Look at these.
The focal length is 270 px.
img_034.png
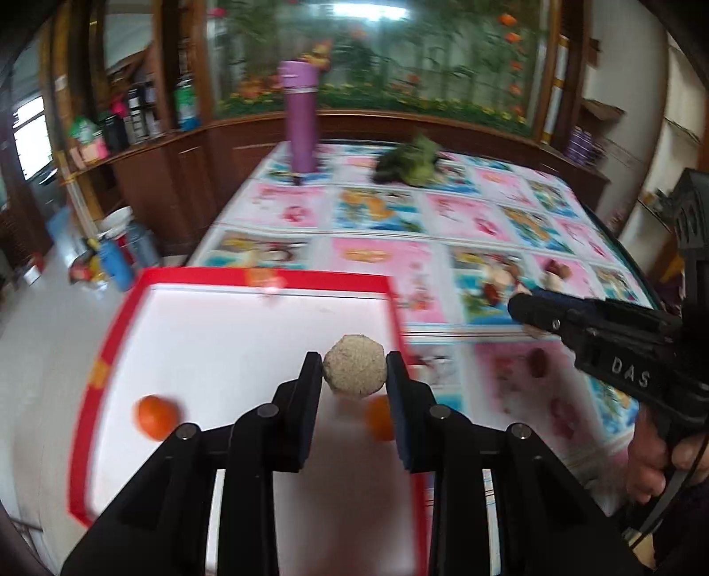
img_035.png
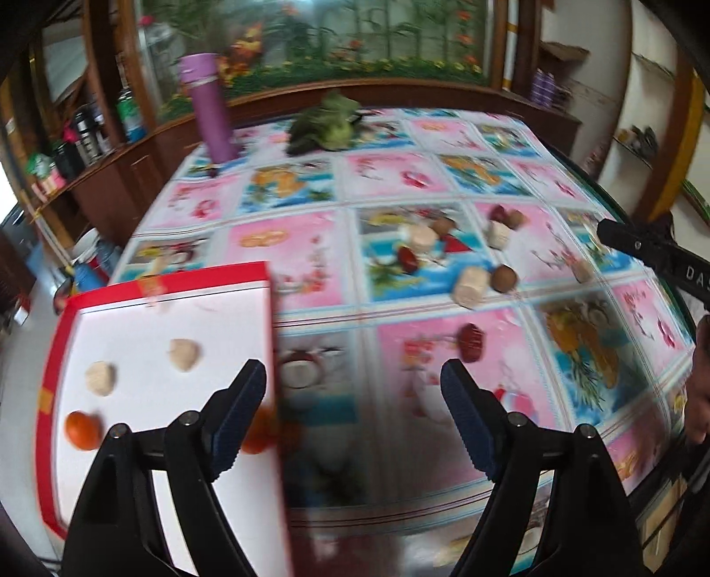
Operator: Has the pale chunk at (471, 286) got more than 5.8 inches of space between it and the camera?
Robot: Yes
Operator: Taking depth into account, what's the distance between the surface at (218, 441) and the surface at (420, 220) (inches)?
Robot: Approx. 10.7 inches
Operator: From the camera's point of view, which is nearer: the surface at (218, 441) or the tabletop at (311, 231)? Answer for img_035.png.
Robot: The surface at (218, 441)
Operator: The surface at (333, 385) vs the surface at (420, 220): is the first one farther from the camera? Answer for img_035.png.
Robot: No
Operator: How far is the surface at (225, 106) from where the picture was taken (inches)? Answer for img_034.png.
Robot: Approx. 40.6 inches
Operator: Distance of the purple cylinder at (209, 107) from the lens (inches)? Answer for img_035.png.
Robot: Approx. 13.1 inches
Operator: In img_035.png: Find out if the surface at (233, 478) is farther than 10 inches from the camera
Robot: No
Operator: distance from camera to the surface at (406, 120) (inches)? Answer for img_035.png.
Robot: Approx. 18.4 inches
